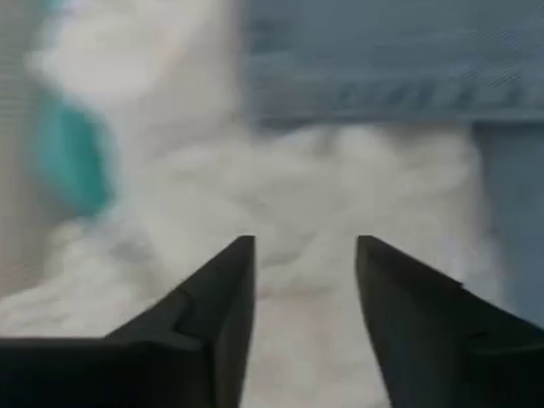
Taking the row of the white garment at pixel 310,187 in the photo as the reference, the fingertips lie below it.
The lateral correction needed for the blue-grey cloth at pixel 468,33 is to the right.
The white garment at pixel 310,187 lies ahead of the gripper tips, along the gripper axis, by 4 cm.
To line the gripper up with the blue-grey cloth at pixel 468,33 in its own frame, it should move 4 cm right and 6 cm up.
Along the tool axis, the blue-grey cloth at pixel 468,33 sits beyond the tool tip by 3 cm.
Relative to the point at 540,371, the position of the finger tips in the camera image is higher.
